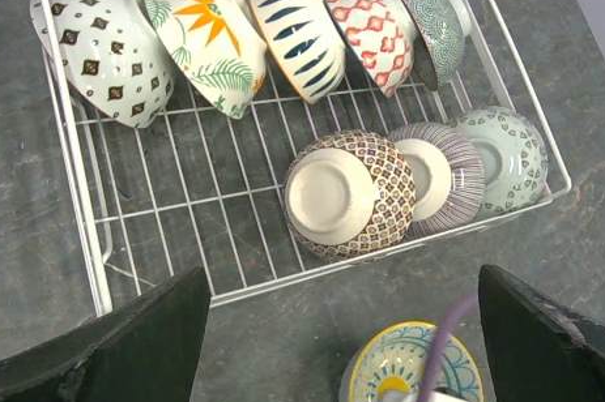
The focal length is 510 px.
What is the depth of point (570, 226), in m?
0.639
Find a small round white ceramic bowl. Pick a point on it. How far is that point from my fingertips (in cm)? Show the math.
Where the fingertips would meet: at (340, 276), depth: about 14.9 cm
Small round white ceramic bowl: at (295, 22), depth: about 40.8 cm
Ahead = object depth - fingertip depth = 40.8 - 14.9 = 25.9 cm
Right of the fingertips: about -4.0 cm
Down from the fingertips: about -17.0 cm
Straight-line distance = sqrt(ahead^2 + right^2 + down^2) = sqrt(25.9^2 + (-4.0)^2 + (-17.0)^2) = 31.2 cm
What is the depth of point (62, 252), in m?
0.406
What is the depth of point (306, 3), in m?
0.415
